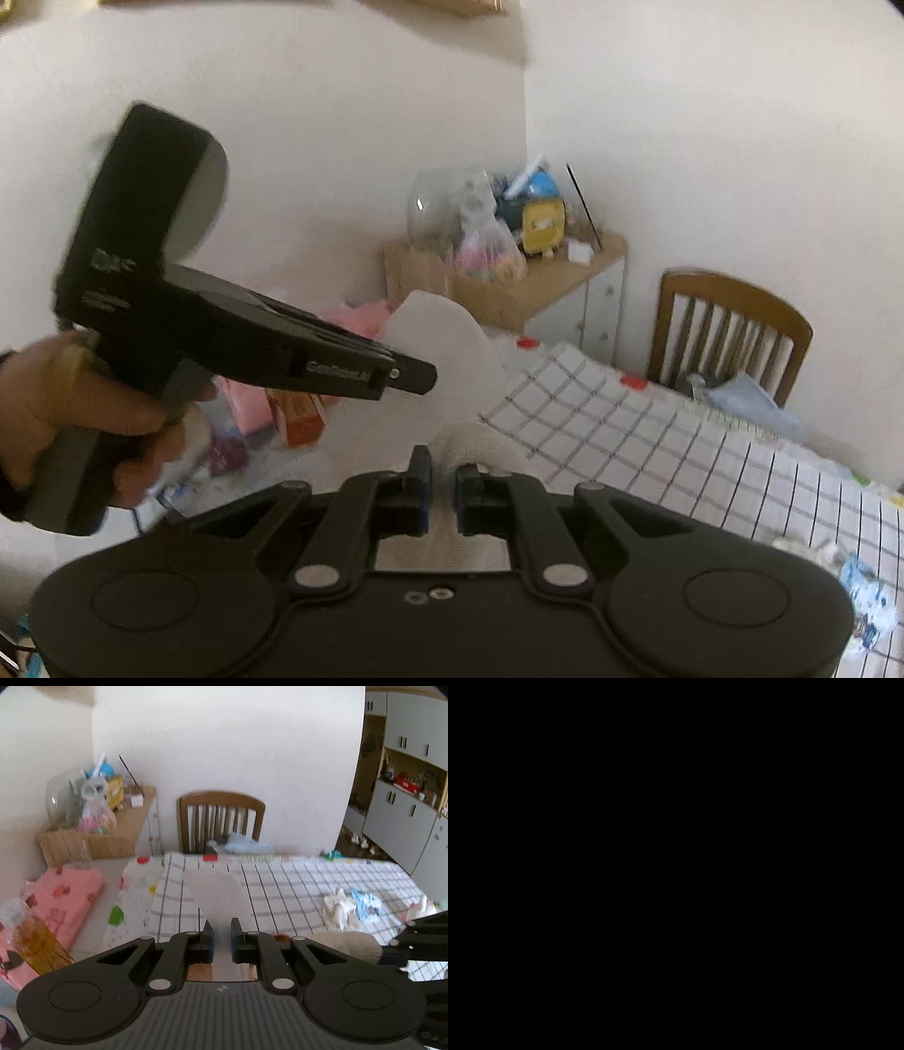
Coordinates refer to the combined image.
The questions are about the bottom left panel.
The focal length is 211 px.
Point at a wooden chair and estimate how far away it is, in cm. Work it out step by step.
Location: (221, 818)
Edges: (178, 823), (263, 819)
Apparent size = sqrt((263 - 178)^2 + (823 - 819)^2) = 85 px
True size ≈ 45.1 cm
Distance from the camera = focal length * true size / apparent size = 211 * 45.1 / 85 = 112.0 cm
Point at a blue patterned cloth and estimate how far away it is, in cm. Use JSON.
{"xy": [367, 904], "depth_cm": 44.3}
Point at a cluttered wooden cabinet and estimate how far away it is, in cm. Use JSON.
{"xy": [126, 818], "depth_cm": 72.1}
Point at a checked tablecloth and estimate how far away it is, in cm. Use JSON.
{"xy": [308, 882], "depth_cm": 51.9}
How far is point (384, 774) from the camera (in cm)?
180.4
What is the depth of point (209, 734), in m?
0.896
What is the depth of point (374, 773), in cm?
209.4
